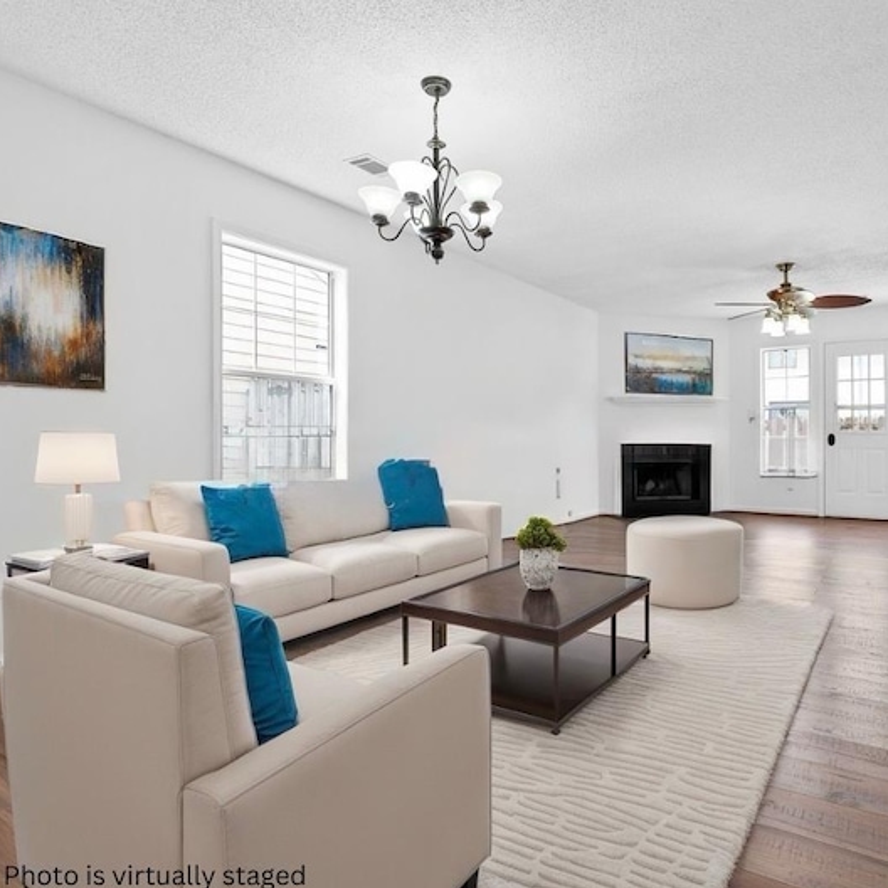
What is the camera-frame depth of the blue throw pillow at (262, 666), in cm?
124.6
